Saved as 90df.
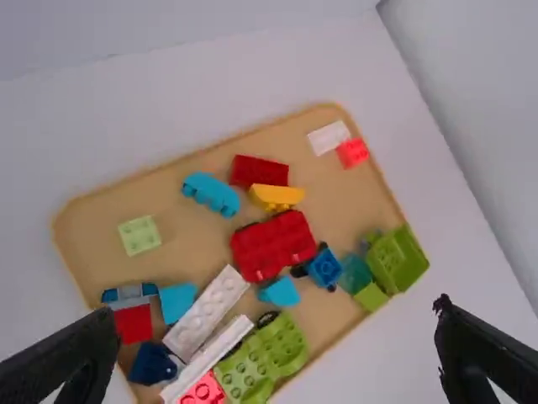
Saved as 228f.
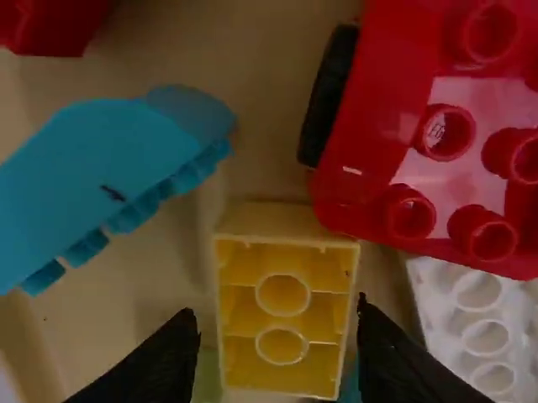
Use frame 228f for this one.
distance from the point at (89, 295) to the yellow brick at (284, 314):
7.6 cm.
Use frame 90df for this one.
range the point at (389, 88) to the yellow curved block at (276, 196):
29.8 cm.
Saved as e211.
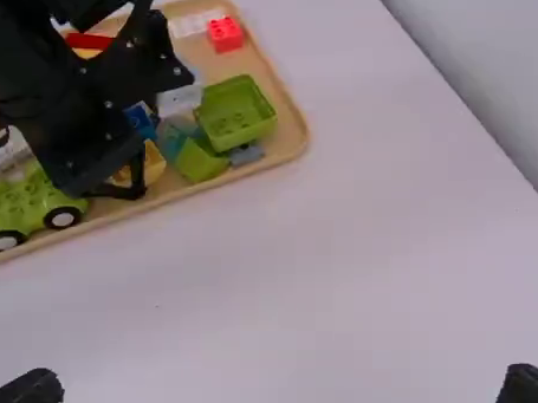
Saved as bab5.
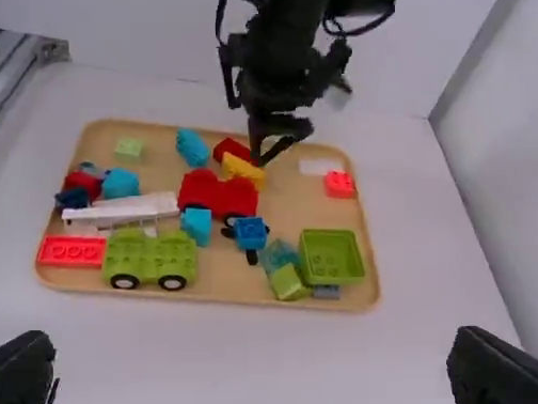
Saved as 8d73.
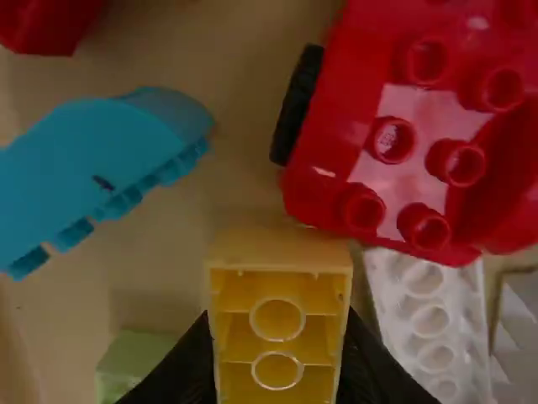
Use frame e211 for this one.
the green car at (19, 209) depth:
38.5 cm.
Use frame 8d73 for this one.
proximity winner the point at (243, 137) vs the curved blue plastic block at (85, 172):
The curved blue plastic block at (85, 172).
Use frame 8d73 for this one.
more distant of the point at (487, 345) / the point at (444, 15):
The point at (487, 345).
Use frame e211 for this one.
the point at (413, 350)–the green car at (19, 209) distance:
33.3 cm.
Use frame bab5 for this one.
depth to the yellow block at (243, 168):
53.7 cm.
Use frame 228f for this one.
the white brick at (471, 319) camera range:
8.3 cm.
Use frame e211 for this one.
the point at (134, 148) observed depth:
33.4 cm.
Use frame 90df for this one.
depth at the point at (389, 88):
52.2 cm.
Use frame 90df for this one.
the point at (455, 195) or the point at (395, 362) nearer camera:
The point at (395, 362).
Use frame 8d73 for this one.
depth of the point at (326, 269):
7.1 cm.
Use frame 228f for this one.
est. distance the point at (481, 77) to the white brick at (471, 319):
6.0 cm.
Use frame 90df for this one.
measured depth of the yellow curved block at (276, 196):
36.3 cm.
